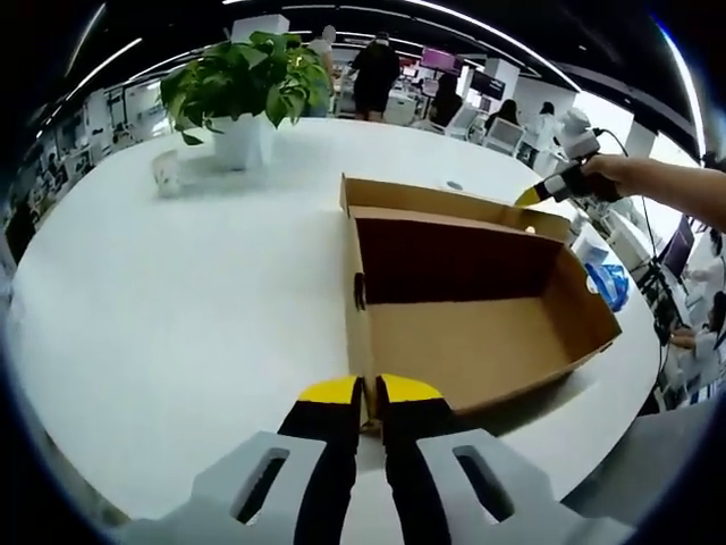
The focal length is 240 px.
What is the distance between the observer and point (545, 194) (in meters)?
0.273

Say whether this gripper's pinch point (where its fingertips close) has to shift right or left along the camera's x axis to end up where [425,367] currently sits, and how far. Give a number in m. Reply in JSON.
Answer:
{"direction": "right", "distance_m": 0.050}

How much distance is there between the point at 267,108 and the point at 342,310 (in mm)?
324

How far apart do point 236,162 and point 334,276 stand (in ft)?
1.214

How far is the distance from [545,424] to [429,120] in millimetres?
2807

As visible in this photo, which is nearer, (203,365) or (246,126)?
(203,365)

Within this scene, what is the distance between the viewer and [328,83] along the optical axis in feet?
1.345

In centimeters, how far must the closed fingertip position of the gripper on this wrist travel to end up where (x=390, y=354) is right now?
8.1

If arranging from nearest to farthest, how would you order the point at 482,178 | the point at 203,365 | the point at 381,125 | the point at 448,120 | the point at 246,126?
the point at 203,365 < the point at 246,126 < the point at 482,178 < the point at 381,125 < the point at 448,120

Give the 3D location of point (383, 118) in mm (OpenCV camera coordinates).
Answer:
(149, -1919, 2588)

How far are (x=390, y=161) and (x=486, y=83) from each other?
3.732m

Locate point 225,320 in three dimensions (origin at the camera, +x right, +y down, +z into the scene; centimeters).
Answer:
(-14.8, 5.0, 20.6)

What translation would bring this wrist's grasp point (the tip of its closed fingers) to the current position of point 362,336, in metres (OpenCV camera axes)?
(-0.003, -0.015, 0.005)

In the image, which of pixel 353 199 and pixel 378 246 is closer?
pixel 378 246

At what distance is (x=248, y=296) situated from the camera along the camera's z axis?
231mm

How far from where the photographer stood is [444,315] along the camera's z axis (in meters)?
0.242

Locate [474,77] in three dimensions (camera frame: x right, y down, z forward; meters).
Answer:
(1.562, -2.944, 2.515)

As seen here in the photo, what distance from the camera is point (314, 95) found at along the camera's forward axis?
1.331ft

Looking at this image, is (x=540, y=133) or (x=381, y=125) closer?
(x=381, y=125)

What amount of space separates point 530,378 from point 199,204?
0.541 metres

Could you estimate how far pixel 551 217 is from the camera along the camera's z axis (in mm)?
279

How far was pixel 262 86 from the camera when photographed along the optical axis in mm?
292

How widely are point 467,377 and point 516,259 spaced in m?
0.152

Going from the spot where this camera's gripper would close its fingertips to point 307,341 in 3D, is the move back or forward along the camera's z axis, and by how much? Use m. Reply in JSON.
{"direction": "forward", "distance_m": 0.087}

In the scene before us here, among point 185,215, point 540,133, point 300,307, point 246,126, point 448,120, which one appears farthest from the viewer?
point 540,133

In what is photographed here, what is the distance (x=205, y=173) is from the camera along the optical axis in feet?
1.355

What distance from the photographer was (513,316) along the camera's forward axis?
262 mm
